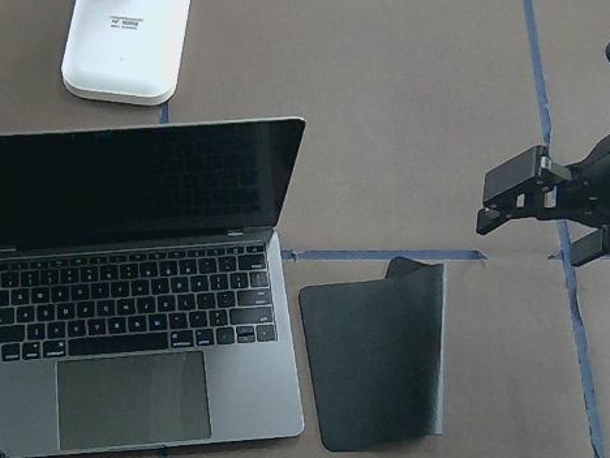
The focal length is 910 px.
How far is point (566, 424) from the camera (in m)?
0.837
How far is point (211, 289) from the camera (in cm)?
87.1
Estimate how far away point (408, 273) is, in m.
0.889
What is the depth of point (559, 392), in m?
0.852
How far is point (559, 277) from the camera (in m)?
0.893
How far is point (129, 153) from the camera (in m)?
0.913
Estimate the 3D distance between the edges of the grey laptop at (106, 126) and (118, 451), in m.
0.339
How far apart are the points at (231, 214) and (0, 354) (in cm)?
26.2
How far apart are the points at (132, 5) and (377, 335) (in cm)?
44.5
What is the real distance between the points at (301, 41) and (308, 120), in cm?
9.4
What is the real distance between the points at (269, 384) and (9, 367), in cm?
24.2
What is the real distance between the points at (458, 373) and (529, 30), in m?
0.416
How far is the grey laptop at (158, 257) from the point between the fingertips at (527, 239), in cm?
33.7
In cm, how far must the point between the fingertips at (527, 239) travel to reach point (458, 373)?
15.2
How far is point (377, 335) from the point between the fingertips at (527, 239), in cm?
16.5
